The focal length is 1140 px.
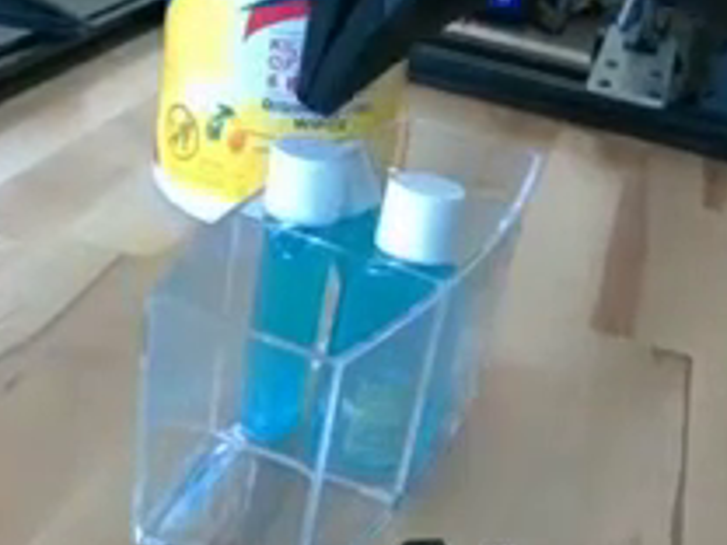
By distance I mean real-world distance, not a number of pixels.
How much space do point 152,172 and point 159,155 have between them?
0.052ft

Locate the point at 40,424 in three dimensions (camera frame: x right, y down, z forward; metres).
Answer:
(-0.102, 0.048, 0.356)

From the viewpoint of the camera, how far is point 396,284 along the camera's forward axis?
33.1 cm

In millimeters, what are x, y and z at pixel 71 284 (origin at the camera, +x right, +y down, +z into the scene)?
(-113, 5, 441)

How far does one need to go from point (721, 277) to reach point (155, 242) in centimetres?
27.3

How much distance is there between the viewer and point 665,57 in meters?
0.754

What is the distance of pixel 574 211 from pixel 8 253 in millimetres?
292

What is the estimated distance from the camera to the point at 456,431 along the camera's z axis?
1.284ft

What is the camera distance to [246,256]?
0.333 meters

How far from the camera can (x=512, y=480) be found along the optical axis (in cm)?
37.8

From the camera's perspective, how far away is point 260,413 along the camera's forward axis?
0.320 m

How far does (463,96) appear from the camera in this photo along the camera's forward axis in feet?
2.416

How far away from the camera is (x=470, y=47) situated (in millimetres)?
766

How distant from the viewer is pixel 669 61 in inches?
29.64

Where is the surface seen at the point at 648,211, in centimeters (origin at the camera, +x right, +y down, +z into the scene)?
(15.3, -3.2, 61.6)
